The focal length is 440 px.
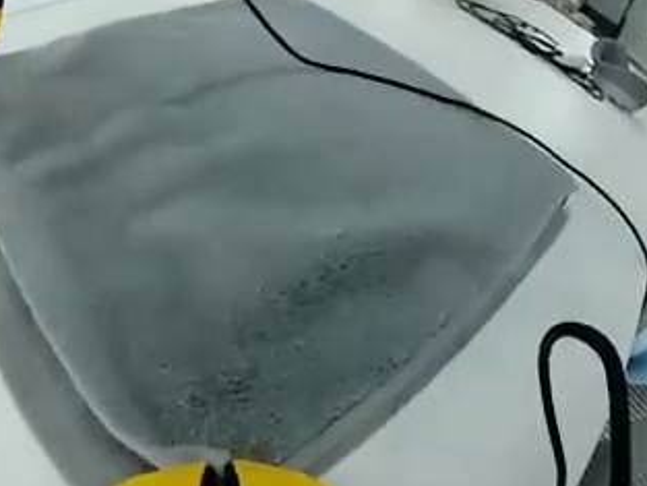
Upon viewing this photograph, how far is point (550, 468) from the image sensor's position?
6.36 inches

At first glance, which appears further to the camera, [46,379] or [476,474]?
[476,474]

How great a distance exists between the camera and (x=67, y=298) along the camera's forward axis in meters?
0.141

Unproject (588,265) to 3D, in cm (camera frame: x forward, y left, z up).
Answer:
(26.9, -18.9, -1.3)

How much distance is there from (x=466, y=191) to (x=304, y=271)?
130mm

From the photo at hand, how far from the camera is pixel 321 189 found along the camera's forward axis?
0.726 ft

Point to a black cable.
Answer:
[416,89]

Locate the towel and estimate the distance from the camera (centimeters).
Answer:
(257, 218), 19.5 centimeters

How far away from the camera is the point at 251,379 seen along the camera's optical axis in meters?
0.142

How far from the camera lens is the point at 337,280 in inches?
7.26

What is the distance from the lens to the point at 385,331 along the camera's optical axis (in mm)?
175

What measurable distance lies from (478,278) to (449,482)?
0.103 m

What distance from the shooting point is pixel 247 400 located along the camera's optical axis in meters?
0.134

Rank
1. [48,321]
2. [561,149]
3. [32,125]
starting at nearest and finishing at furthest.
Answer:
[48,321] → [32,125] → [561,149]

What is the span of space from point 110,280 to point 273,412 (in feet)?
0.259

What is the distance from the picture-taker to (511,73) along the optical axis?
49.8cm

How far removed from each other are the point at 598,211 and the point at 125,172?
0.363 metres

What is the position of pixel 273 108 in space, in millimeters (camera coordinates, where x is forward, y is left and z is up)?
(264, 29, 84)

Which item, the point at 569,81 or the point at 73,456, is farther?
the point at 569,81
